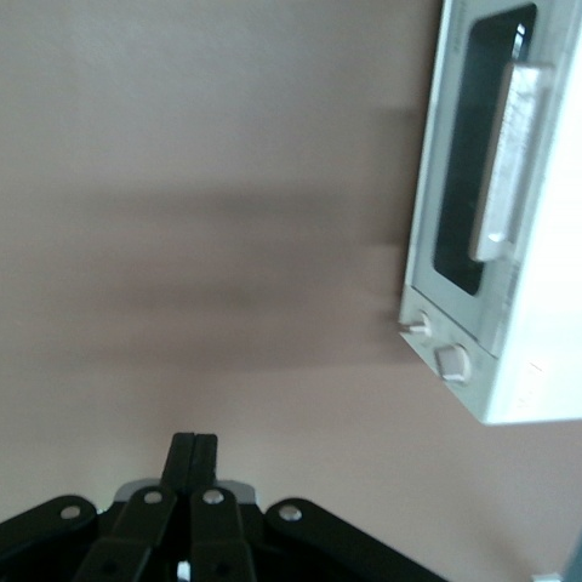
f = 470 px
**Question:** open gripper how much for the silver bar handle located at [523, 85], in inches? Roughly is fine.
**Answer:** ~1 in.

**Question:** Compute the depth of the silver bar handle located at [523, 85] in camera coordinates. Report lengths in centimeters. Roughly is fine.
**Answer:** ~30 cm.

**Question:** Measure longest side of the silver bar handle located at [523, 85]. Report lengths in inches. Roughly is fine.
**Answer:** ~5 in.

